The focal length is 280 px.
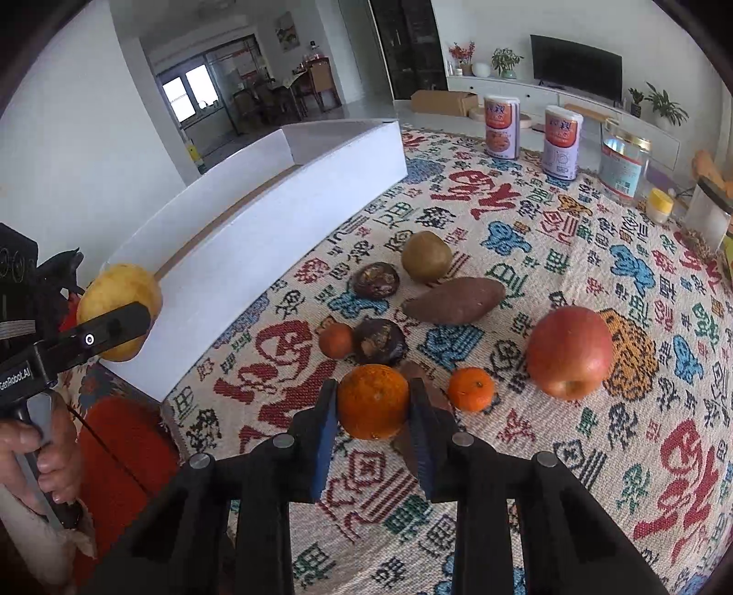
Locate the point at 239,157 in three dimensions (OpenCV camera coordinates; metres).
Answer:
(-0.266, -0.318, 0.459)

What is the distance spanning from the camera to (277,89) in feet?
10.15

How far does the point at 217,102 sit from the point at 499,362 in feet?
19.55

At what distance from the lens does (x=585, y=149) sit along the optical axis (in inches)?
56.63

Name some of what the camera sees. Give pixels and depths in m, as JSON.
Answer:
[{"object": "red apple", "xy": [568, 350], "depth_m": 0.142}, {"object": "sweet potato", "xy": [454, 300], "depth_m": 0.218}, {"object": "smaller orange", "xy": [472, 389], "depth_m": 0.178}, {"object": "green-brown fruit", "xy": [426, 256], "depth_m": 0.246}]

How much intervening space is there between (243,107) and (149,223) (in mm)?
5158

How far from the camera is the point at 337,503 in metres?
0.17

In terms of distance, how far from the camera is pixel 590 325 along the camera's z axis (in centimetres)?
14.0

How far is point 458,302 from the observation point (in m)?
0.22

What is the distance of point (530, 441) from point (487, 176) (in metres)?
0.38

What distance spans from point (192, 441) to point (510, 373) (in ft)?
0.98

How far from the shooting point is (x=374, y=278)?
26.3 centimetres

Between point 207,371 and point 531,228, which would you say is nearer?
point 207,371

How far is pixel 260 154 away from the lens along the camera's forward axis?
0.49 m

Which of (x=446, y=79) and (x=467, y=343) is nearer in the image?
(x=467, y=343)

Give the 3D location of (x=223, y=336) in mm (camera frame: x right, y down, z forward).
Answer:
(-169, 24, 292)

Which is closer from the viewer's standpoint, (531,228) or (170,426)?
(170,426)

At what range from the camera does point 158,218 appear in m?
0.39
